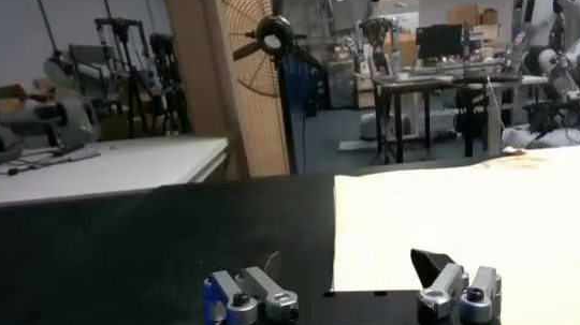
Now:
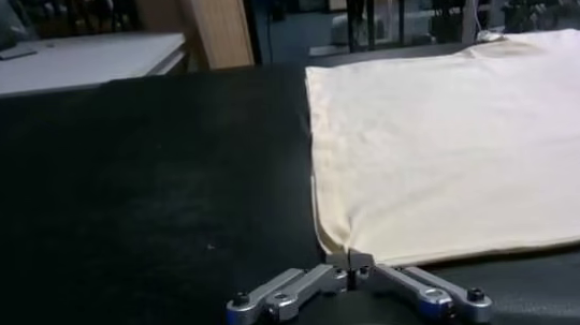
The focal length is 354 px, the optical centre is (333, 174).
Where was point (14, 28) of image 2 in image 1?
[83, 127]
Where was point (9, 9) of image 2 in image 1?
[82, 112]
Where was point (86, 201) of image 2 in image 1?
[130, 320]
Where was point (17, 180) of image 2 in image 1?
[69, 292]
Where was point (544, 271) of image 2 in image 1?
out of view
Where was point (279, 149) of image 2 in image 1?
[316, 270]
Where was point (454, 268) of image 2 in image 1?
out of view
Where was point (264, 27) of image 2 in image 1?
[299, 123]
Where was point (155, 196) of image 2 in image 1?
[195, 319]
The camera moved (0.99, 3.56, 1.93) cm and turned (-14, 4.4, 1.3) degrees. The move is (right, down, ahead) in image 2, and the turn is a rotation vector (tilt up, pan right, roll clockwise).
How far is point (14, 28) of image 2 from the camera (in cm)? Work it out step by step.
Match in image 1: (83, 127)
Lens distortion: small
Without the rotation = (83, 127) rotated by (14, -4.4, -1.3) degrees = (19, 35)
Disparity in y = 35 - 28 = 7 px, too small to triangulate
Depth by eye ~ 211.0 cm
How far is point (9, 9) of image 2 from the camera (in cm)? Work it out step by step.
Match in image 1: (82, 112)
Lens distortion: small
Without the rotation = (82, 112) rotated by (14, -4.4, -1.3) degrees = (14, 17)
Disparity in y = 17 - 9 = 8 px, too small to triangulate
Depth by eye ~ 206.3 cm
